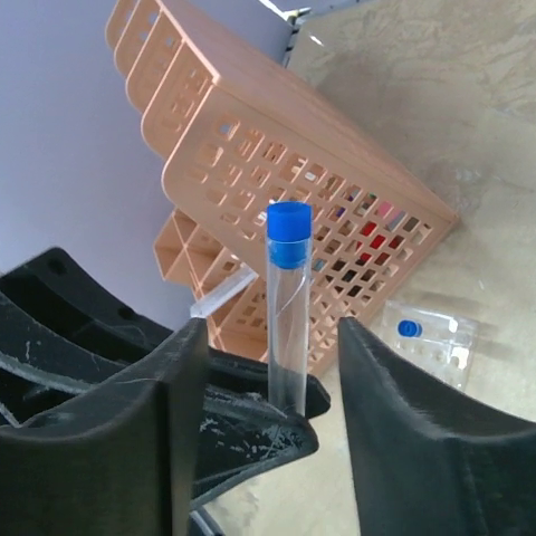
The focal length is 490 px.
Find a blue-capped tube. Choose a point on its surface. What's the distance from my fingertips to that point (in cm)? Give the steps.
Where the fingertips would meet: at (272, 325), depth ≈ 15.0 cm
Blue-capped tube: at (287, 214), depth ≈ 13.0 cm
Ahead = object depth - fingertip depth = 13.0 - 15.0 = -2.0 cm
Right of the fingertips ≈ 0.4 cm
Down from the fingertips ≈ -3.2 cm
Straight-line distance = √(ahead² + right² + down²) = √((-2.0)² + 0.4² + (-3.2)²) = 3.8 cm
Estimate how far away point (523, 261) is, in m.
0.398
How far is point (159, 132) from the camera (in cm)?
37.4
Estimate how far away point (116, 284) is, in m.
0.732
